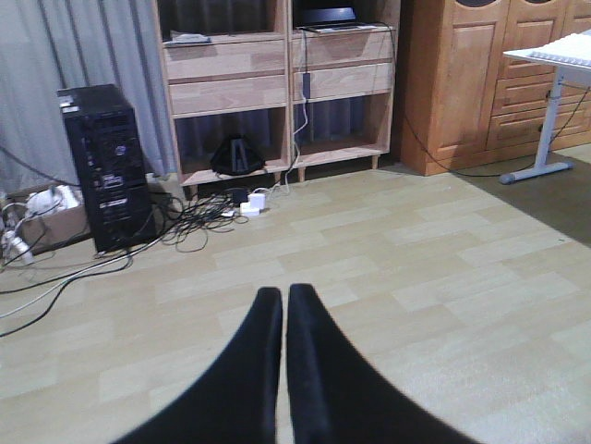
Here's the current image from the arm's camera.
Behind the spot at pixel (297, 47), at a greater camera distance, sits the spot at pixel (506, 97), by one foot.
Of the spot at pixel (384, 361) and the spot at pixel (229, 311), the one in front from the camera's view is the spot at pixel (384, 361).
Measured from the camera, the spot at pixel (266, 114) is nine feet away.
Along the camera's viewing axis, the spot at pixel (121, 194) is six feet out.
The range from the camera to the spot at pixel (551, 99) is eight feet.
